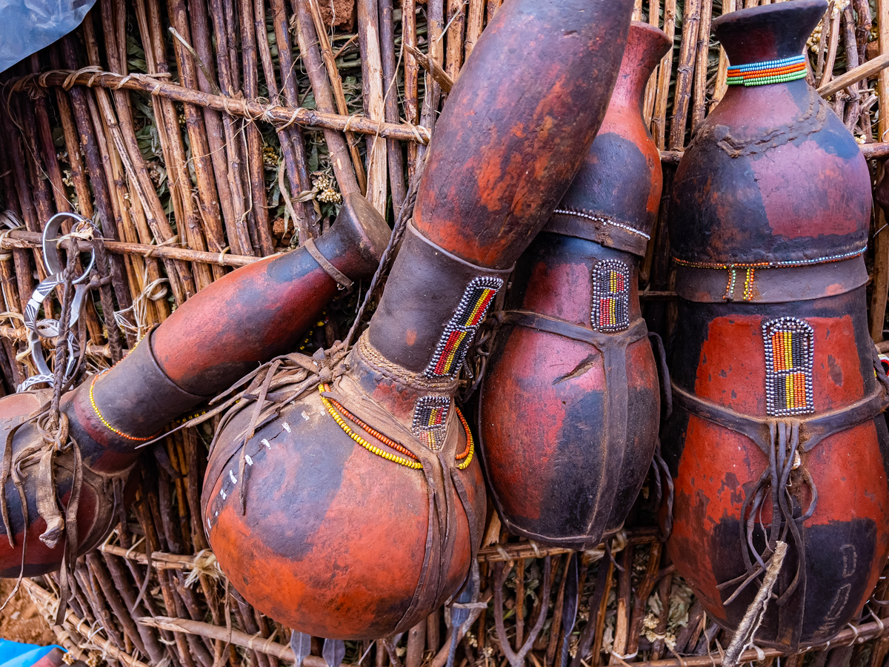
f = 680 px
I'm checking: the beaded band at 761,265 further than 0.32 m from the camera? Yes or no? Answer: Yes.
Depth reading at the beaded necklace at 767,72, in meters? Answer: 0.454 m.
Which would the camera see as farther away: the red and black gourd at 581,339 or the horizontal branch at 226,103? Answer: The horizontal branch.
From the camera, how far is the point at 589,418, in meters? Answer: 0.440 m.
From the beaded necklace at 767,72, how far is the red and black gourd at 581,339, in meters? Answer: 0.219 m.
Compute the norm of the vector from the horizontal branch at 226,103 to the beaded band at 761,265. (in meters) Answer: 0.402 m.
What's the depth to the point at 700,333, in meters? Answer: 0.489 m.
